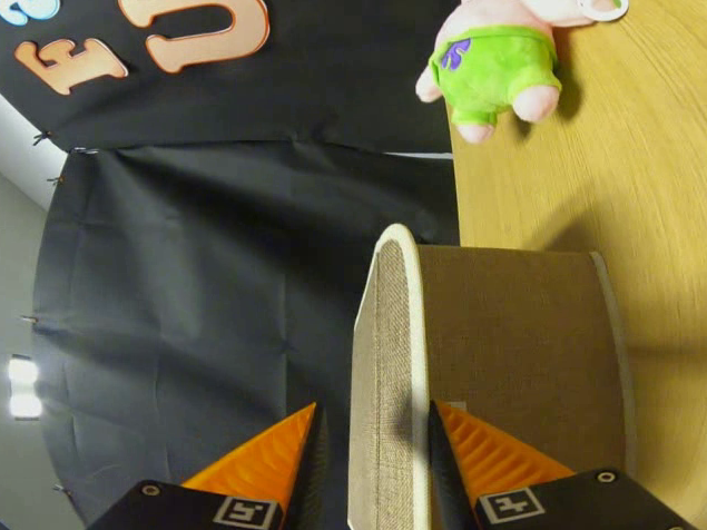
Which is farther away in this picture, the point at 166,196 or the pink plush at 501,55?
point at 166,196
